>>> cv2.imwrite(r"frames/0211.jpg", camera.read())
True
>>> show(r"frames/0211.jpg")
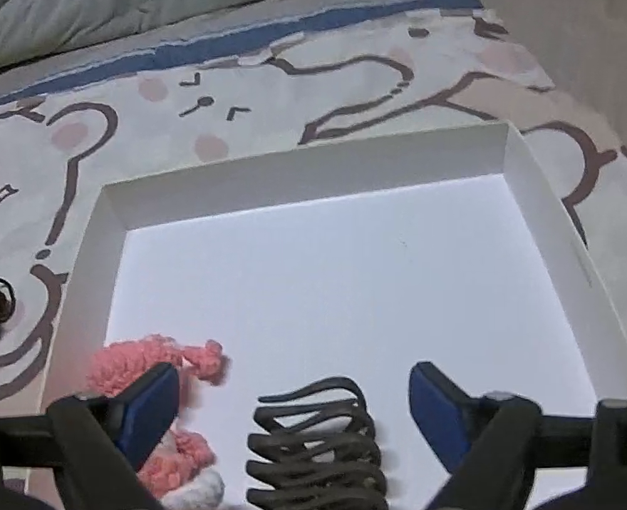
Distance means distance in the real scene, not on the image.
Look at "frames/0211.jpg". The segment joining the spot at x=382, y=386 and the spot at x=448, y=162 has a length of 18.0 centimetres.
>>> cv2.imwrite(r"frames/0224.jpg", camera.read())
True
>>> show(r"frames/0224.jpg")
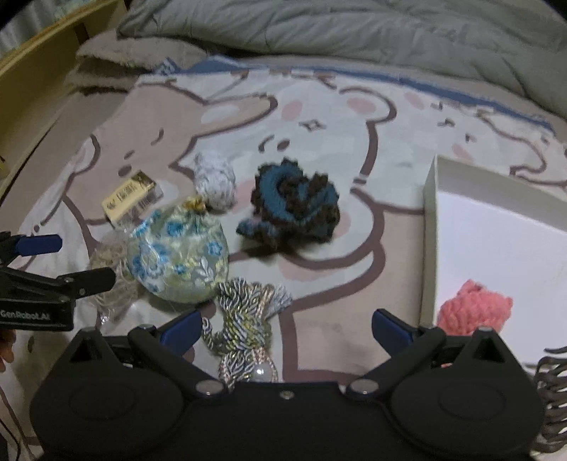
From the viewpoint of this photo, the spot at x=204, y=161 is 25.9 centimetres away.
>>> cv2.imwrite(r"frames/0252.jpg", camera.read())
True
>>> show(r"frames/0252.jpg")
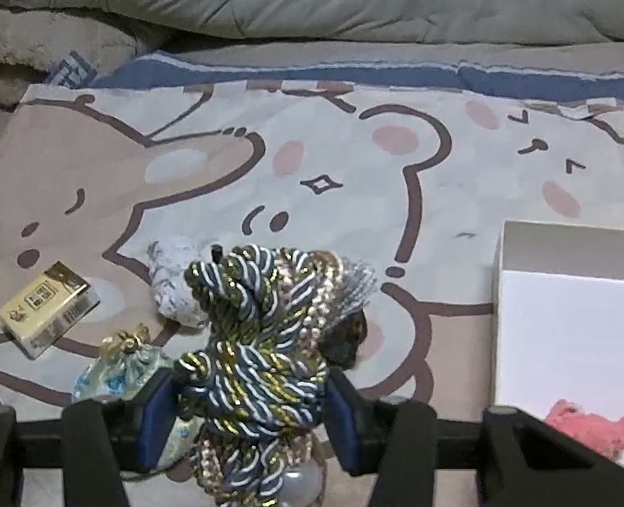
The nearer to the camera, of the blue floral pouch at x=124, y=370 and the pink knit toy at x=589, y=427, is the pink knit toy.
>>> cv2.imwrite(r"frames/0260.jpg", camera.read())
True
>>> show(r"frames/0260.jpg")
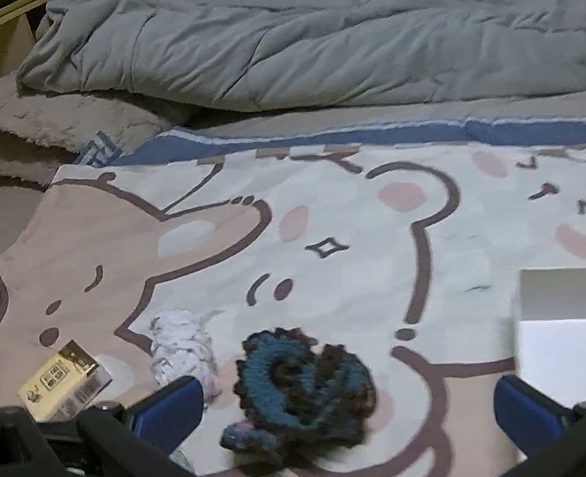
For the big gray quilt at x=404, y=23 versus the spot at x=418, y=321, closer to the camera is the spot at x=418, y=321.
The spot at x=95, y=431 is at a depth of 7.6 centimetres.
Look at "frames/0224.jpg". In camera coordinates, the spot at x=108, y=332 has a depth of 20.9 centimetres.
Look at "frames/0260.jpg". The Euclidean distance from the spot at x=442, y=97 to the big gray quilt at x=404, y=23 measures 13.5 centimetres.
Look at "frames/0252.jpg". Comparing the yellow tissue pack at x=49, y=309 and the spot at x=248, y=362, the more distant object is the yellow tissue pack at x=49, y=309.
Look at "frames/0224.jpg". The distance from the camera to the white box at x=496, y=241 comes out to 22.1 centimetres.
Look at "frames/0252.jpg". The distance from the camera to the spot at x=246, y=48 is 68.6 centimetres.
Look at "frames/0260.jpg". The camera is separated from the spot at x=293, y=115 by 66.9 centimetres.
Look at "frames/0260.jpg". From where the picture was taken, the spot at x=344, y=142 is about 51.0 centimetres away.
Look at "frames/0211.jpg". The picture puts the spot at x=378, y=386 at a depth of 29.9 centimetres.
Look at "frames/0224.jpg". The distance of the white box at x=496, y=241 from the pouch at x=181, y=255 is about 31.1 centimetres.
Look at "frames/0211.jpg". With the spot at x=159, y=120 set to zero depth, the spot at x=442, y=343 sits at -19.3 centimetres.
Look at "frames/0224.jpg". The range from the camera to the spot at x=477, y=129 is 32.1 centimetres.
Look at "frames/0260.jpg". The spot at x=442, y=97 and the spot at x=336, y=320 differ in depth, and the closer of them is the spot at x=336, y=320.
